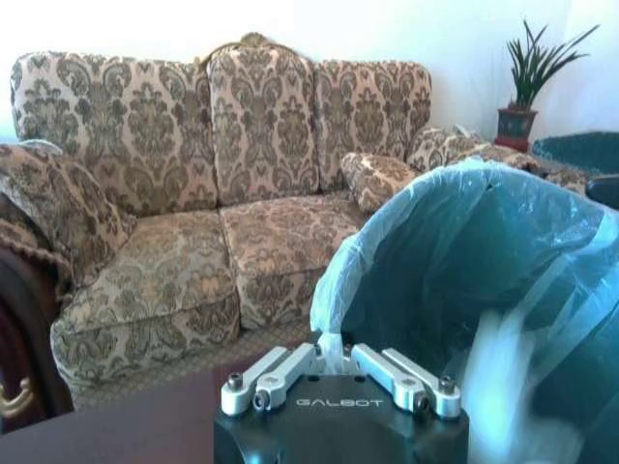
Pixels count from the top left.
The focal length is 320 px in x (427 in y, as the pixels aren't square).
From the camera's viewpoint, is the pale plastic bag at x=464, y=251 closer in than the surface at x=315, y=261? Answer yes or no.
yes

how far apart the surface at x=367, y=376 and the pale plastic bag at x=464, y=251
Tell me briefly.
Estimated: 6.1 in.

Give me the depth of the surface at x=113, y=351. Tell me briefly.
Depth: 37.1 in.

